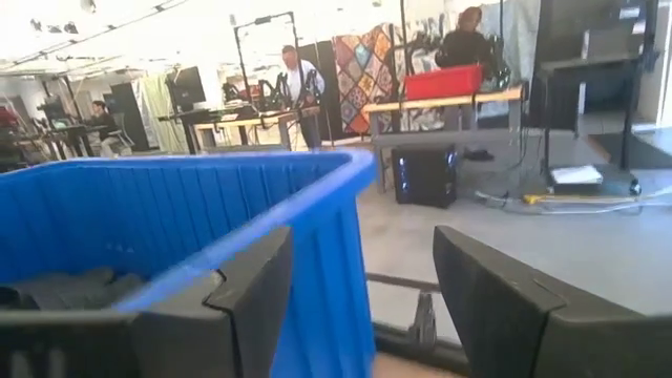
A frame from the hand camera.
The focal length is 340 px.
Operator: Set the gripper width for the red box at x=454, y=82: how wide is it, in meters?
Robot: 0.210 meters
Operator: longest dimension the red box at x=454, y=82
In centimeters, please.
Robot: 60.3 centimeters
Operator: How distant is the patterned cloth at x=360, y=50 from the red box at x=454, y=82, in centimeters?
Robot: 155.9 centimeters
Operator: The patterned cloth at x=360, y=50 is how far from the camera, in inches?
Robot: 150.6 inches
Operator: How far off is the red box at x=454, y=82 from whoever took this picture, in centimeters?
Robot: 260.5 centimeters
